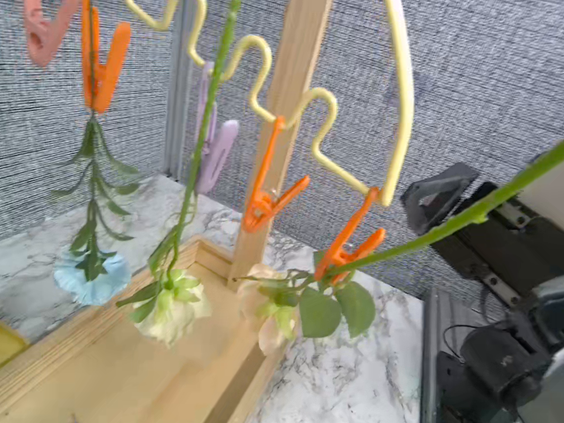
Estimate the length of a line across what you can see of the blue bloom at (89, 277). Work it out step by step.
Real size ≈ 7.9 cm
Edge pixels: (54, 276), (130, 280)
Size in pixels = √((130 − 54)² + (280 − 276)²) = 76 px
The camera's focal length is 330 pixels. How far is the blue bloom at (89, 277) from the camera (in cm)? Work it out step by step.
Distance from the camera = focal length × real size / size in pixels = 330 × 7.9 / 76 = 34.3 cm
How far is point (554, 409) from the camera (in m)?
0.552
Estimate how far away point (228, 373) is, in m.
0.451
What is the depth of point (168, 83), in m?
0.802
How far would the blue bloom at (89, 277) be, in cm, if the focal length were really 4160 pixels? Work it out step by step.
Distance from the camera = focal length × real size / size in pixels = 4160 × 7.9 / 76 = 432.4 cm
